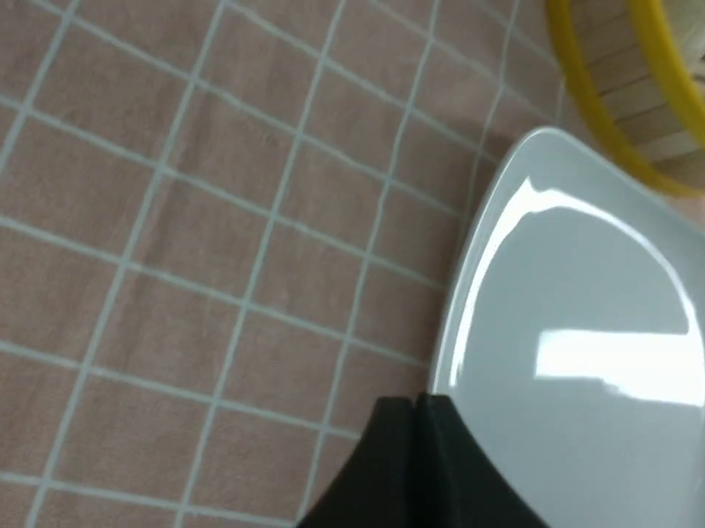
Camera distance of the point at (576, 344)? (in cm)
Depth: 35.0 cm.
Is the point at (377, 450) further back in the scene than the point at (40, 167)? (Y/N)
N
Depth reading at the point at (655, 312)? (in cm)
That's 38.9 cm.
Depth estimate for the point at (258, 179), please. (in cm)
Roughly 27.4 cm.
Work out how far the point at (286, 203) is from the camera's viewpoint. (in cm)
About 27.9 cm.
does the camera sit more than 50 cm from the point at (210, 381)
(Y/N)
N
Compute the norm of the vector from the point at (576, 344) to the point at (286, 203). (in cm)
Around 17.7 cm.
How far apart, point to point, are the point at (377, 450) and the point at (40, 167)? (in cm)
Best guess: 18.7 cm.
